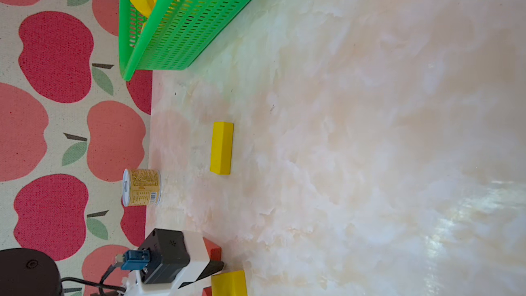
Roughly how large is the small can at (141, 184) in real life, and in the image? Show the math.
Actual span ≈ 7.3 cm
Edges: (141, 169), (141, 205)
Span in pixels = 205 − 169 = 36 px
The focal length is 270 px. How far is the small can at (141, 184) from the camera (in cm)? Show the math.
Distance from the camera = focal length × actual span ÷ span in pixels = 270 × 7.3 ÷ 36 = 54.8 cm
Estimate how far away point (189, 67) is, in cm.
47.2
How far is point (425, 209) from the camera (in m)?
0.156
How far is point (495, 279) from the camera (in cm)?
13.0
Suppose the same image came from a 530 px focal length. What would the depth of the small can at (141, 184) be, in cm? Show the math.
Distance from the camera = focal length × actual span ÷ span in pixels = 530 × 7.3 ÷ 36 = 107.5 cm
